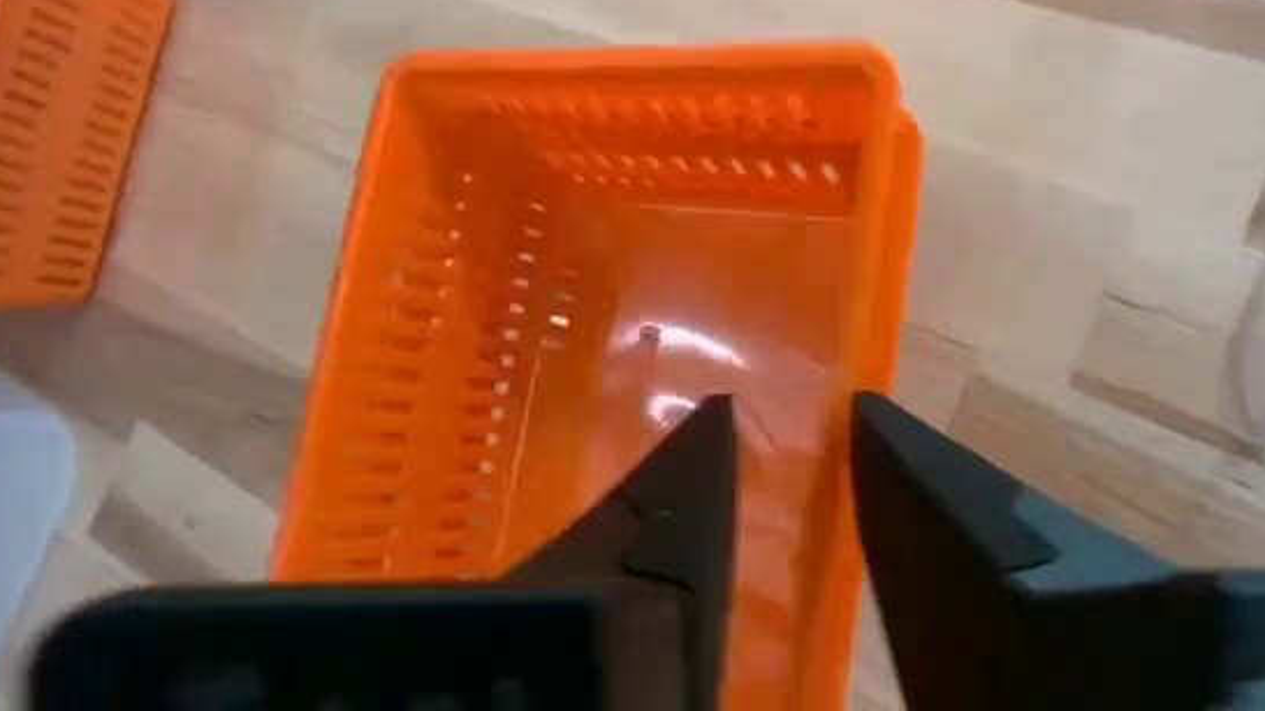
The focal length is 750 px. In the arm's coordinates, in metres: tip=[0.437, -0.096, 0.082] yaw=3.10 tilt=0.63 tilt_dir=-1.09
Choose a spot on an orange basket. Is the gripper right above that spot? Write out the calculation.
Orange basket: at (72, 1)
Spot straight below the gripper: (889, 425)
Error right in the image ≈ -0.264 m
Error up in the image ≈ 0.140 m
Image right, in the arm's axes = (cos(yaw), sin(yaw)) = (cos(3.10), sin(3.10)) = (-0.999, 0.042)
Image up, in the arm's axes = (-sin(yaw), cos(yaw)) = (-0.042, -0.999)
Move = error right × image right + error up × image up = -0.264 × (-0.999, 0.042) + 0.140 × (-0.042, -0.999) = (0.258, -0.151) m
Goal = tip + move = (0.437, -0.096) + (0.258, -0.151) = (0.695, -0.247) m
Length of the move = √(0.258² + (-0.151)²) = 0.299 m
Lined up (within 0.02 m)? 0.299 ≥ 0.02, so no
